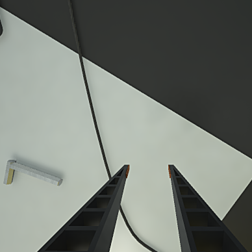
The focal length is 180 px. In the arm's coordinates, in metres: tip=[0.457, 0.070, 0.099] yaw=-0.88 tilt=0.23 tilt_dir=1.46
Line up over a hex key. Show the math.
Hex key: at (28, 171)
Where the gripper would land: (155, 156)
Error right in the picture ≈ -0.161 m
Error up in the picture ≈ -0.022 m
Picture right, in the arm's axes = (cos(yaw), sin(yaw)) = (cos(-0.88), sin(-0.88)) = (0.637, -0.771)
Picture up, in the arm's axes = (-sin(yaw), cos(yaw)) = (0.771, 0.637)
Move = error right × picture right + error up × picture up = -0.161 × (0.637, -0.771) + (-0.022) × (0.771, 0.637) = (-0.120, 0.110) m
Target = tip + move = (0.457, 0.070) + (-0.120, 0.110) = (0.337, 0.180) m
Distance to move = √((-0.120)² + 0.110²) = 0.163 m
Lined up to begin with (within 0.02 m)? 0.163 ≥ 0.02, so no
